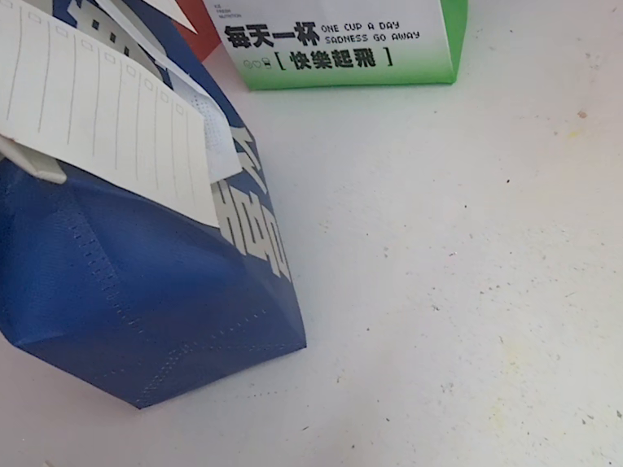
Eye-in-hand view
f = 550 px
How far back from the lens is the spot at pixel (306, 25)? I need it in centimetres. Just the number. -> 45.9
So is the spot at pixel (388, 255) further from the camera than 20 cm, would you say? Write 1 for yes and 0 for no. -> 1
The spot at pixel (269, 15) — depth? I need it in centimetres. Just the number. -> 46.3
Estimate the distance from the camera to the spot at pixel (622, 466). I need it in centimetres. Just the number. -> 26.6
